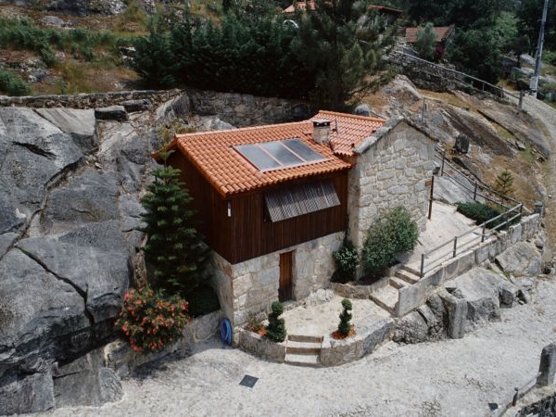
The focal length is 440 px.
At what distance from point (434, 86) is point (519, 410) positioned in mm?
29302

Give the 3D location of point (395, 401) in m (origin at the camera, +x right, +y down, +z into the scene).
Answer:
(3.53, 5.82, 13.24)

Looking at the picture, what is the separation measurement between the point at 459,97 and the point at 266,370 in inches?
1215

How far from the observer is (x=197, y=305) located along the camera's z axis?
49.7ft

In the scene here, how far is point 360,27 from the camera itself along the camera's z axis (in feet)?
81.9

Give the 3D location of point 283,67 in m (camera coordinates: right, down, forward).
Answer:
(0.30, -8.20, 25.58)

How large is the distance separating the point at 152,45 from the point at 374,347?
18.7 metres

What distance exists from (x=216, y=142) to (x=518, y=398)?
521 inches

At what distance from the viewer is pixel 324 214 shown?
16.6m

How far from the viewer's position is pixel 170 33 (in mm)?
25068

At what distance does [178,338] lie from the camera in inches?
571

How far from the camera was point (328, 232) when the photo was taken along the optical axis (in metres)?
16.8

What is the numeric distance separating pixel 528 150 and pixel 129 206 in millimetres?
29712

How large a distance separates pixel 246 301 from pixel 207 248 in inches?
91.2

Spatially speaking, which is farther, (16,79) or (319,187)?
(16,79)

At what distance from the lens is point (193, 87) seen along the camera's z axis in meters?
25.0

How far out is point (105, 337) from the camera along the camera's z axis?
45.5 ft

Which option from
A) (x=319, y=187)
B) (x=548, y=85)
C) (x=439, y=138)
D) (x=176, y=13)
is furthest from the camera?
(x=548, y=85)

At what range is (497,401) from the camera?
13879 mm

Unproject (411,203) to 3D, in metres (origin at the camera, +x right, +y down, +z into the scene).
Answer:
(5.75, -0.22, 18.87)

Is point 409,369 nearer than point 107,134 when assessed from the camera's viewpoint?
Yes

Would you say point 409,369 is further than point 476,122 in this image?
No

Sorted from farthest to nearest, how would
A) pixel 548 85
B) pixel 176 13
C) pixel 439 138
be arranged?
pixel 548 85 → pixel 176 13 → pixel 439 138
